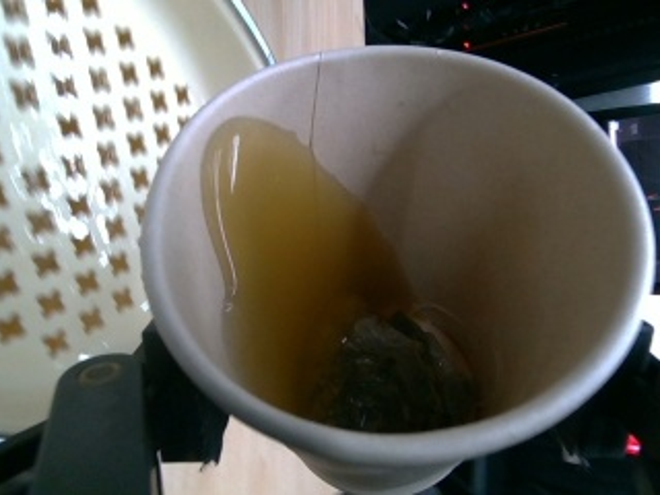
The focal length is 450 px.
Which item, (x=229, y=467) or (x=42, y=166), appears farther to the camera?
(x=229, y=467)

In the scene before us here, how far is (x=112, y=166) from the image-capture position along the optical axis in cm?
24.6

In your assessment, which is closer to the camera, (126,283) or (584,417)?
(584,417)

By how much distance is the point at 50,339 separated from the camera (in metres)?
0.220

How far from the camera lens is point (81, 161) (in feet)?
0.759

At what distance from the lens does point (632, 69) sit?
1525 mm

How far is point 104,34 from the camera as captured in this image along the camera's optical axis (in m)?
0.241

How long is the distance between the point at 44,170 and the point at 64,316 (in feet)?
0.238

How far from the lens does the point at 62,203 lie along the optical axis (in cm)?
22.4

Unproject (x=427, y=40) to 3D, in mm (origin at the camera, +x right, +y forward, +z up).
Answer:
(407, 1847, 861)

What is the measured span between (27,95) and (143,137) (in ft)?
0.197

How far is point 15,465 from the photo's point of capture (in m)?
0.063

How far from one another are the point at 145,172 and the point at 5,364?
0.119m

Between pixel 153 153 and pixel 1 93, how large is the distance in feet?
0.258

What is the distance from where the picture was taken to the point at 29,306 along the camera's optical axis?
21.3cm

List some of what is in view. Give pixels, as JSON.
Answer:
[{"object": "dark wet teabag", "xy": [392, 376]}, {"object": "tan paper cup", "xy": [397, 256]}]

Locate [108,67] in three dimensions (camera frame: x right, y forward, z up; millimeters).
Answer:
(-120, 244, 98)

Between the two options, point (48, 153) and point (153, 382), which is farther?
point (48, 153)
